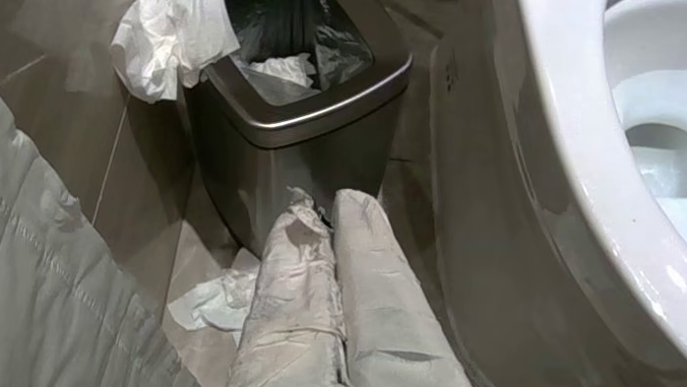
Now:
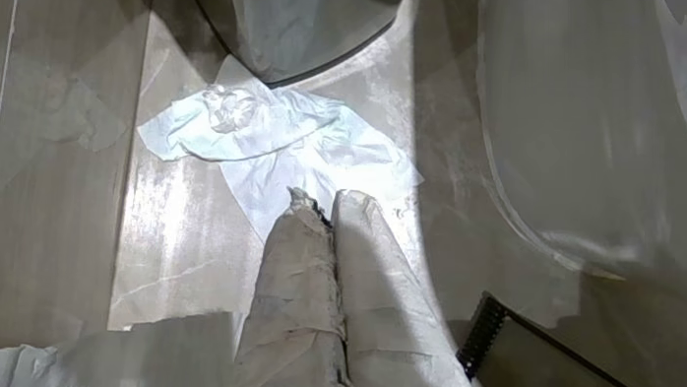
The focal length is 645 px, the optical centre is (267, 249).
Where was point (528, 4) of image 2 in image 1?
[466, 207]
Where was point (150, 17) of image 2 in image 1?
[182, 223]
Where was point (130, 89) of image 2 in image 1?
[163, 276]
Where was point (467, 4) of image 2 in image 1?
[426, 216]
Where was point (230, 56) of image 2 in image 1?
[243, 249]
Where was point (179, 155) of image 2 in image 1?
[200, 325]
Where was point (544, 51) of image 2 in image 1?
[481, 237]
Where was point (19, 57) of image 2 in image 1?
[100, 219]
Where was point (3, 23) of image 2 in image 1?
[95, 193]
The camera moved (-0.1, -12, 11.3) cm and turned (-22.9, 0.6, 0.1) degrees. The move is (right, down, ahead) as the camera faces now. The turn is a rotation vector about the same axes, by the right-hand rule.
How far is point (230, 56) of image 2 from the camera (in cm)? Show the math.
In image 1: (243, 249)
Lens distortion: small
With the camera's turn undone = (243, 249) rotated by (22.9, -0.6, -0.1) degrees = (234, -23)
Parallax in y = -23 - 56 = -79 px
Pixels from centre = -23 - 249 = -272 px
Depth = (focal length * move down - pixels from centre * move ahead) / parallax = (645 * (-12) - (-272) * 11.3) / (-79) = (-7740 - (-3073.6)) / (-79) = -4666.4 / (-79) = 59.1 cm
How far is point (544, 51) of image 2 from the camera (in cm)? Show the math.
In image 1: (481, 237)
Lens distortion: small
With the camera's turn undone = (481, 237) rotated by (22.9, -0.6, -0.1) degrees = (493, -38)
Parallax in y = -38 - 51 = -89 px
Pixels from centre = -38 - 249 = -287 px
Depth = (focal length * move down - pixels from centre * move ahead) / parallax = (645 * (-12) - (-287) * 11.3) / (-89) = (-7740 - (-3243.1)) / (-89) = -4496.9 / (-89) = 50.5 cm
